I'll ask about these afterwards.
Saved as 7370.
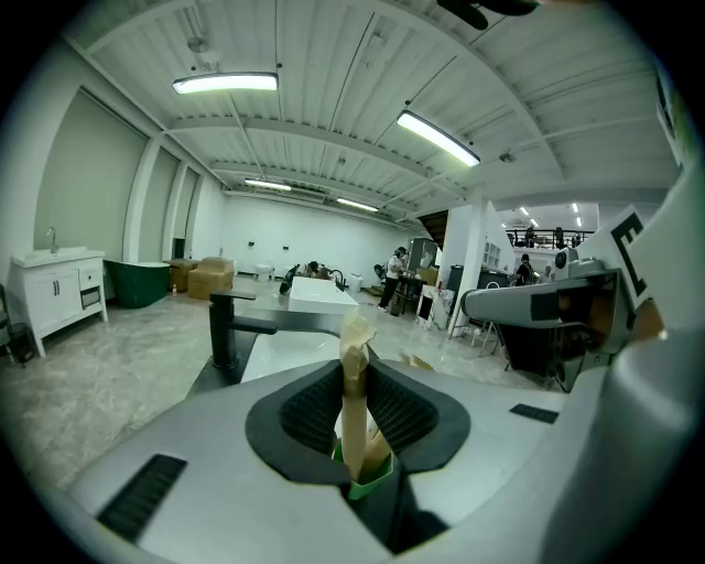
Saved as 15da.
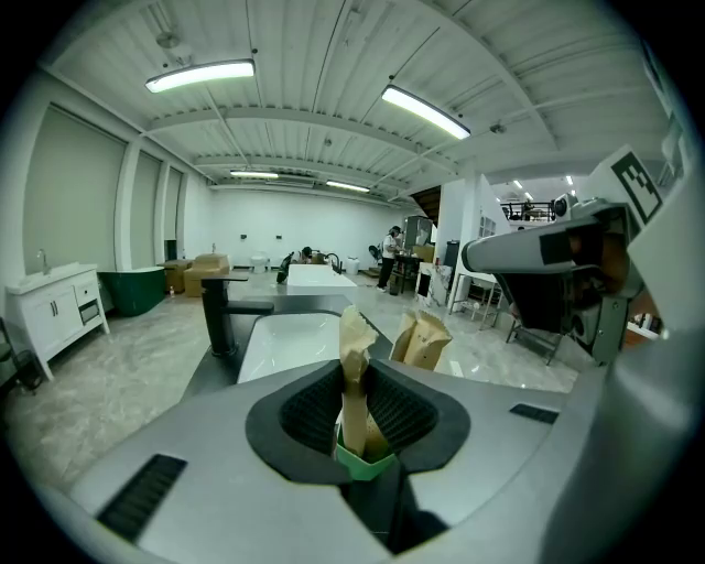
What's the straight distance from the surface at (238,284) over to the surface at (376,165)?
4.4 m
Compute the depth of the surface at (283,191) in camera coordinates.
4.7 m
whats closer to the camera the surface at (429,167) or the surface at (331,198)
the surface at (429,167)
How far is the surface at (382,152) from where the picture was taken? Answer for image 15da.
3.0 m
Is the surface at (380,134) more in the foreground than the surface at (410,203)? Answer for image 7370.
yes
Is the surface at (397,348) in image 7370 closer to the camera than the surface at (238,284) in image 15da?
yes
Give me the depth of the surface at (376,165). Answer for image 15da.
3.7 m
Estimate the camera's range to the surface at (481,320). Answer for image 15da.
2.8 m
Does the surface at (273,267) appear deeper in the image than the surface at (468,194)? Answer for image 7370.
yes
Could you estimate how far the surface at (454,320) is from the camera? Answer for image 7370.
2.9 m
